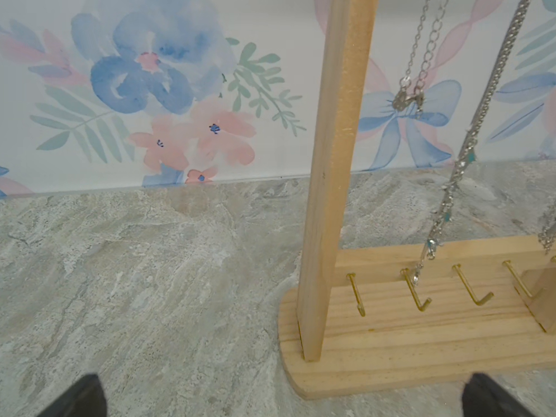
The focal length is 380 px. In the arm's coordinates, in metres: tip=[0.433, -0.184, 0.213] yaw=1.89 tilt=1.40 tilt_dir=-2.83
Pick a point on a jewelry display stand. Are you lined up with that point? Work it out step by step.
Jewelry display stand: pixel (367, 335)
Going straight down, the gripper lands: below the image
Offset right in the image ~ 0.074 m
Offset up in the image ~ 0.127 m
Image right, in the arm's axes = (cos(yaw), sin(yaw)) = (cos(1.89), sin(1.89)) = (-0.314, 0.949)
Image up, in the arm's axes = (-sin(yaw), cos(yaw)) = (-0.949, -0.314)
Move = offset right * image right + offset up * image up = 0.074 * (-0.314, 0.949) + 0.127 * (-0.949, -0.314) = (-0.144, 0.030) m
New position = tip + move = (0.433, -0.184) + (-0.144, 0.030) = (0.289, -0.154) m
Length of the move = sqrt((-0.144)**2 + 0.030**2) = 0.147 m
Lined up (within 0.02 m)? 0.147 >= 0.02, so no
